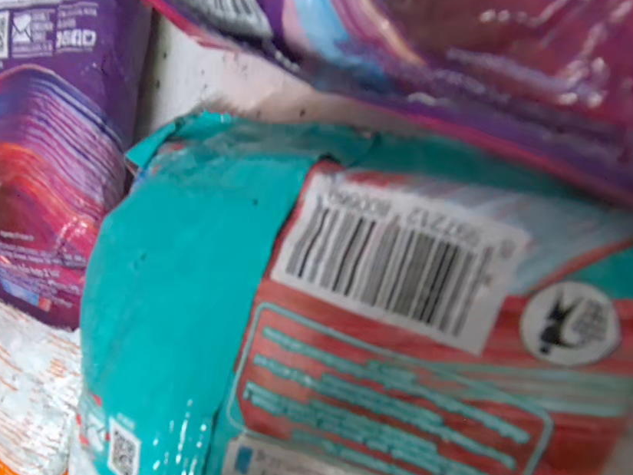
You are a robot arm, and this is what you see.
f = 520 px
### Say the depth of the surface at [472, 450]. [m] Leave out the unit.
0.068

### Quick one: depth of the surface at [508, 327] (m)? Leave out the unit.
0.068

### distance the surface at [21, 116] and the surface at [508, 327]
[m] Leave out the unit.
0.141

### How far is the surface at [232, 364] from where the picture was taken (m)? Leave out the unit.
0.085

